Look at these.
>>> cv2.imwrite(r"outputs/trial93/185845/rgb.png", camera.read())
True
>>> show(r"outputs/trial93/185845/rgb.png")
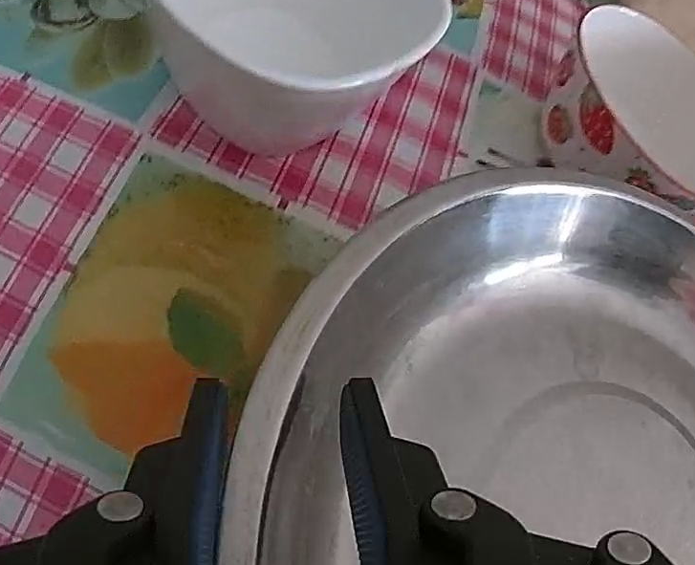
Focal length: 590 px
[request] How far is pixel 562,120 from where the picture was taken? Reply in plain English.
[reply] The depth is 24.9 cm.
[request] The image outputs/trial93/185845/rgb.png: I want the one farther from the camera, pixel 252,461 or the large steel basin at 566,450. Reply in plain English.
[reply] The large steel basin at 566,450.
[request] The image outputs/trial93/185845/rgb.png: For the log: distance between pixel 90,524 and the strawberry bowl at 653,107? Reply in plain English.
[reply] Roughly 31.3 cm.
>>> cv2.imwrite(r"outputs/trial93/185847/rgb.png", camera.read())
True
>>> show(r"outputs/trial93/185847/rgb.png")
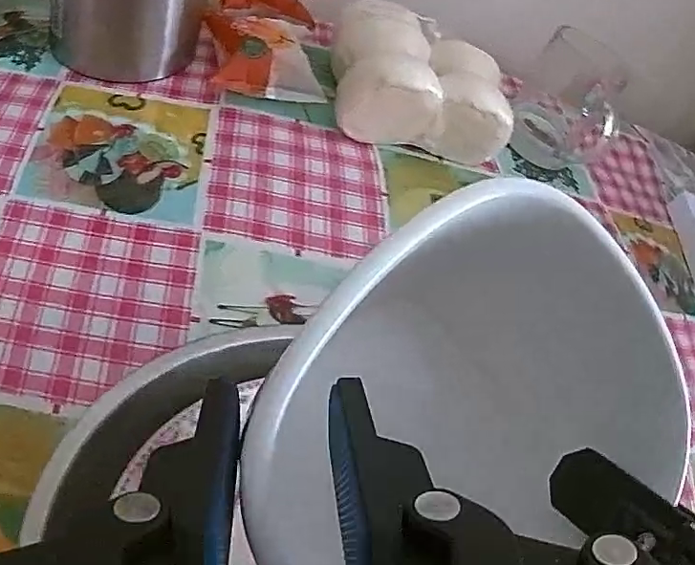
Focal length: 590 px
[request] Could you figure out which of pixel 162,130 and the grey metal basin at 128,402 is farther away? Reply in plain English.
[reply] Pixel 162,130 is farther.
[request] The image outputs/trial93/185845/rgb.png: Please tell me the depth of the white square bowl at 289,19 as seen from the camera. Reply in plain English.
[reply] About 25.9 cm.
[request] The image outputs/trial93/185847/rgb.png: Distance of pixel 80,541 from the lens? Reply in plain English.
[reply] Depth: 7.0 cm.
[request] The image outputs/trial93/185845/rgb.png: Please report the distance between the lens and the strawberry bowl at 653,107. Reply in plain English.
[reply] I'd estimate 27.5 cm.
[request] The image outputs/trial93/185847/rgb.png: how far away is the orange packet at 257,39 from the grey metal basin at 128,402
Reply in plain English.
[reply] About 30.4 cm, straight-line.
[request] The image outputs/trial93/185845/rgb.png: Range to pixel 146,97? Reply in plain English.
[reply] About 22.4 cm.
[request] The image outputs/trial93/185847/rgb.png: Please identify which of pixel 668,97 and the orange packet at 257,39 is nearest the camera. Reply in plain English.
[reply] the orange packet at 257,39
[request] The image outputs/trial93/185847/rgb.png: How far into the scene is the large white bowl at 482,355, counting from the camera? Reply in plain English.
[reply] It's about 15.8 cm away.
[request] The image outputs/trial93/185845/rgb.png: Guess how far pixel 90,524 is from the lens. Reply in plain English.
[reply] About 7.0 cm from the camera.
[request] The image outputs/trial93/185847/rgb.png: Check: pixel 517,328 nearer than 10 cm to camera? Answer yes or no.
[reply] no
